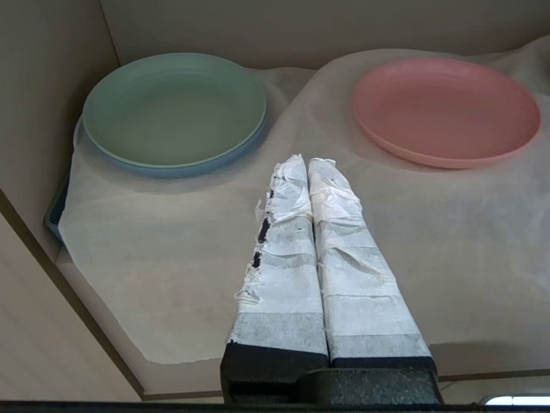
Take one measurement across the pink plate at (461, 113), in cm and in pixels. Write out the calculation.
Real size ~ 19.6 cm
Endpoints: (353, 107), (540, 119)
Apparent size = sqrt((540 - 353)**2 + (119 - 107)**2) = 187 px
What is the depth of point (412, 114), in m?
0.469
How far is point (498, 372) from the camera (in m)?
0.650
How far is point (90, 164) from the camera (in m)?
0.403
